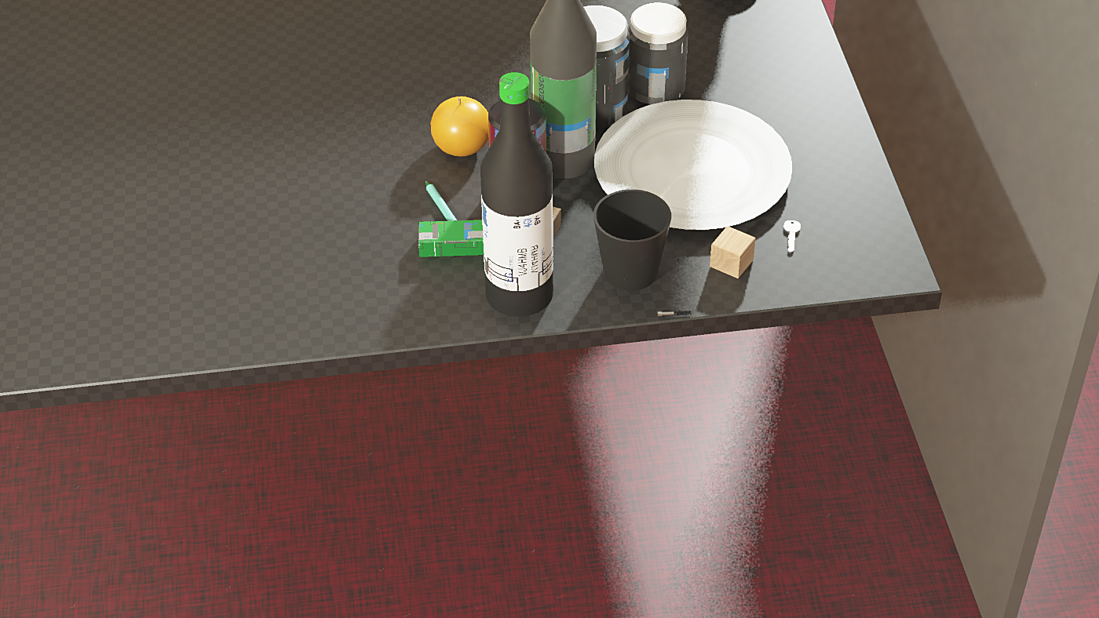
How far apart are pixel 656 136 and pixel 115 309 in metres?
0.68

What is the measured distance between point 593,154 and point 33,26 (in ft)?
2.55

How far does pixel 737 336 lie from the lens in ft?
10.17

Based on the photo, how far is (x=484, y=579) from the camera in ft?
9.06

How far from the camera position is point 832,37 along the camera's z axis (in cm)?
247.4

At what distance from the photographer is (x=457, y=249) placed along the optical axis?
7.163 feet

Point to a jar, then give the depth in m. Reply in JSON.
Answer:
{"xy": [657, 53], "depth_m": 2.314}

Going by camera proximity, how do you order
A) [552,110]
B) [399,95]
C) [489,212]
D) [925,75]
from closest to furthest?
[489,212], [552,110], [399,95], [925,75]

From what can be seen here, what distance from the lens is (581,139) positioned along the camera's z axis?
224.9cm

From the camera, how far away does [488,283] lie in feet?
6.94

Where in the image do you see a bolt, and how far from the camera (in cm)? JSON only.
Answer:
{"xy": [672, 313], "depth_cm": 211.7}

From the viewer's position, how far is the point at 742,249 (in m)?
2.14

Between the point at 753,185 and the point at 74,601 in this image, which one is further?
the point at 74,601

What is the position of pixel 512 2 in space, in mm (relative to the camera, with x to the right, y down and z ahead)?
(-49, -405, 2530)

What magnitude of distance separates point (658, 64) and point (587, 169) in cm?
16.0

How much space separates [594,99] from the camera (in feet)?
7.33

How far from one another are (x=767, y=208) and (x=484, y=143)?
34.8 cm

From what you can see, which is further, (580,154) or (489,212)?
(580,154)

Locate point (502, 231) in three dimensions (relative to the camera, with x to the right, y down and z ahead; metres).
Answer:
(-0.050, -0.082, 2.036)
